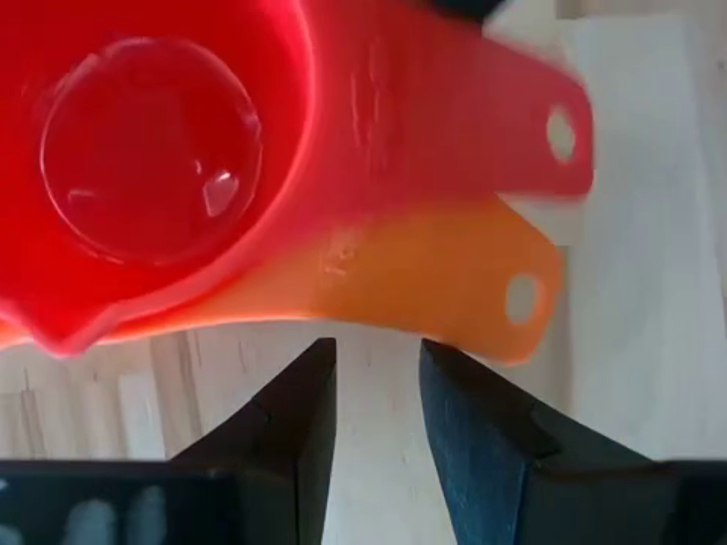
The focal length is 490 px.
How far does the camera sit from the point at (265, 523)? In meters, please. It's roughly 0.041m from the lens.
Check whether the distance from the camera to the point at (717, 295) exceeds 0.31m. nope
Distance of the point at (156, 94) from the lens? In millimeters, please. Roughly 122mm from the viewpoint.
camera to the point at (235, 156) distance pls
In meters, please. Maybe 0.127m.
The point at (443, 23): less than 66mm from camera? nope
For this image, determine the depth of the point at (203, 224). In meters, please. 0.125m.
